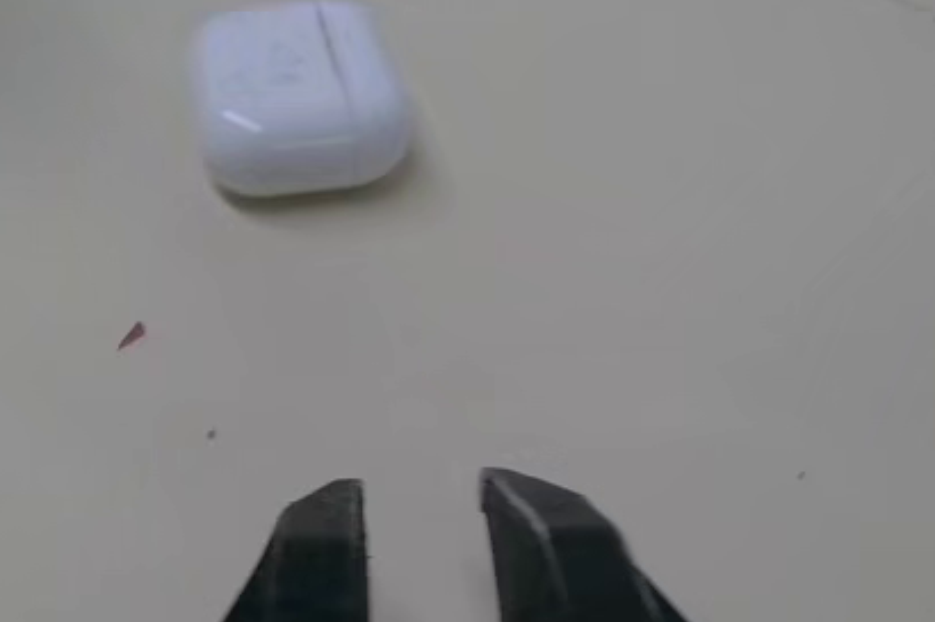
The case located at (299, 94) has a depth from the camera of 178 millimetres.
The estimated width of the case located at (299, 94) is 43 millimetres.
